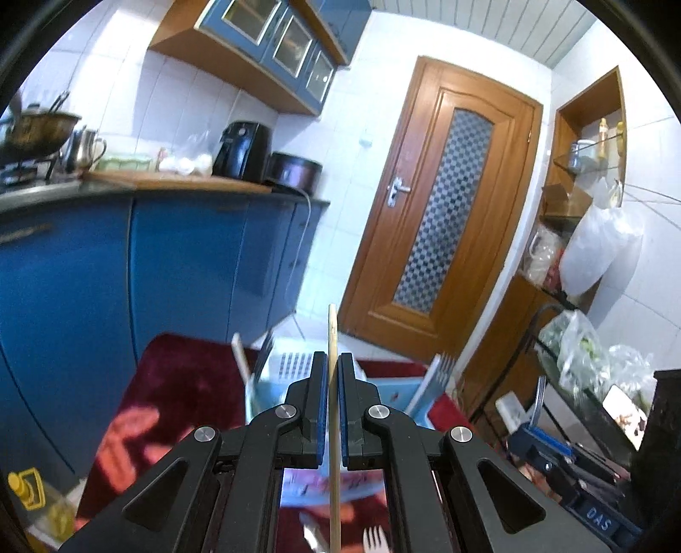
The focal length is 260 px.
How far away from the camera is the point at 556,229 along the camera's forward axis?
957 millimetres

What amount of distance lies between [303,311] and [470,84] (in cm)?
189.3

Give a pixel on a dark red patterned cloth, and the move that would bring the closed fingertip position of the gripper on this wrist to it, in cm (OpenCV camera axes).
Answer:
[178, 374], offset (-23.8, 9.3, 20.4)

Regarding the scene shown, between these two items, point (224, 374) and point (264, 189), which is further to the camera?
point (264, 189)

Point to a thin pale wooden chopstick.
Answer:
(333, 340)

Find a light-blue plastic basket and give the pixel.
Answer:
(385, 389)

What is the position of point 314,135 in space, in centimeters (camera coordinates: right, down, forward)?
(-13.1, -98.7, 145.8)

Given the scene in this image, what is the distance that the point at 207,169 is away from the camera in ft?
2.740

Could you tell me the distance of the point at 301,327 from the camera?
1.672 m

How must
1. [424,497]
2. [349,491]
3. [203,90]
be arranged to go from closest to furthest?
[424,497]
[349,491]
[203,90]

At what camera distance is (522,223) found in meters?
1.231

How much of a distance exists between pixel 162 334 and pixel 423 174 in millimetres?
1444

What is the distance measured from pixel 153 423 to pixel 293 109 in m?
1.684

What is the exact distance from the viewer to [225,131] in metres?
0.930

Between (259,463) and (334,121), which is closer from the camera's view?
(259,463)

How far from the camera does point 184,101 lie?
2.590ft

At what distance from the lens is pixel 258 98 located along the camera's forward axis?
1.183 metres

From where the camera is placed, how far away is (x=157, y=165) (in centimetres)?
80.4

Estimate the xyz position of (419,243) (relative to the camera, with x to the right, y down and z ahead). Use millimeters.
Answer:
(491, -279, 1460)

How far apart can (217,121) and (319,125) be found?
0.665 m
